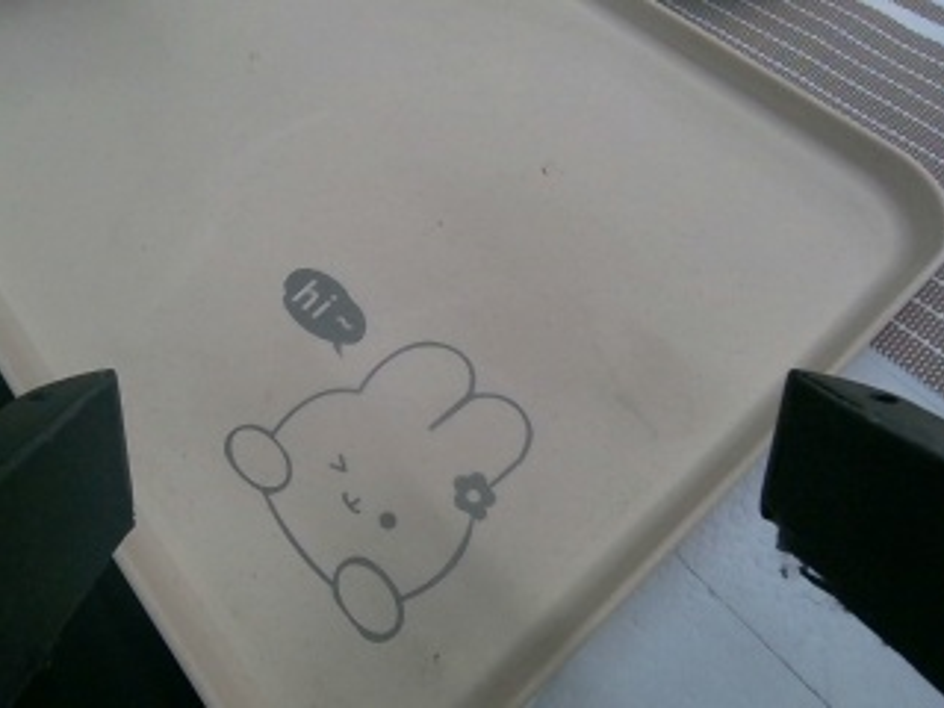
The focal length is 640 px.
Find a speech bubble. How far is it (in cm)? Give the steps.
Location: (323, 308)
Opposite edges: (304, 328), (344, 288)
Span in the image = sqrt((344 - 304)^2 + (328 - 288)^2) = 57 px
True span: about 1.8 cm
Depth = focal length * true span / span in the image = 640 * 1.8 / 57 = 20.2 cm
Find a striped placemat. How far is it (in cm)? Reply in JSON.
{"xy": [901, 60], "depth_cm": 25.6}
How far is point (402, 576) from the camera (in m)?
0.16
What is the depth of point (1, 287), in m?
0.20
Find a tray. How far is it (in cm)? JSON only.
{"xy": [449, 243], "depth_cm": 21.0}
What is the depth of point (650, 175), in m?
0.22
